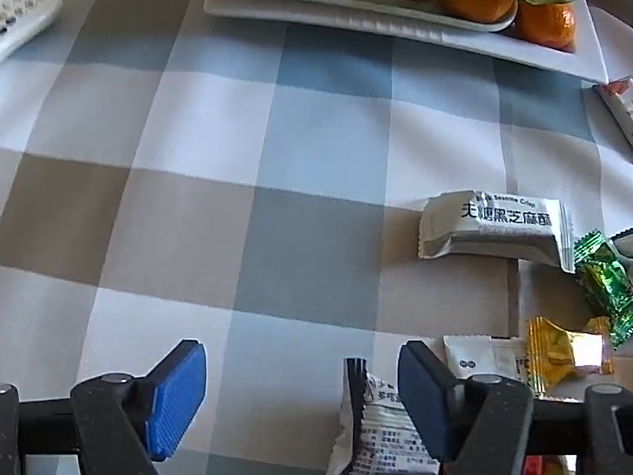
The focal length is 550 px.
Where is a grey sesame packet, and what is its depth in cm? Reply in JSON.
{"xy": [494, 227], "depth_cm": 23.9}
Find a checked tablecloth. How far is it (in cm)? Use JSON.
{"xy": [192, 201], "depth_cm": 25.7}
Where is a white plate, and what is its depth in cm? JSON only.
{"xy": [376, 21], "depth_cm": 28.8}
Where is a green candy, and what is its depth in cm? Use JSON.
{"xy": [609, 286], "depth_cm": 23.8}
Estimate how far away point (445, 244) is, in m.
0.241
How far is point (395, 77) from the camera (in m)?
0.297
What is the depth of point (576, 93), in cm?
30.9
